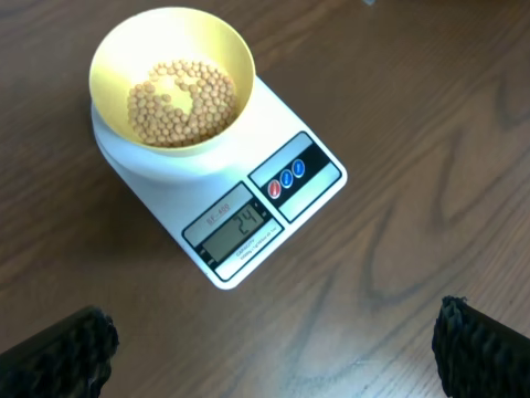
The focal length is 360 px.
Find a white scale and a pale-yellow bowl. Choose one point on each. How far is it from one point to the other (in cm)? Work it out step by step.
White scale: pixel (230, 211), depth ≈ 30.0 cm
Pale-yellow bowl: pixel (170, 33), depth ≈ 28.9 cm
Difference in the image plane ≈ 15.2 cm
Depth difference = 30.0 − 28.9 = 1.1 cm
Straight-line distance = √(difference in the image plane² + depth difference²) = √(15.2² + 1.1²) = 15.2 cm
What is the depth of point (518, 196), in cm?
34.8
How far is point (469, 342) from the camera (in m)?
0.081
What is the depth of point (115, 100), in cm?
27.7
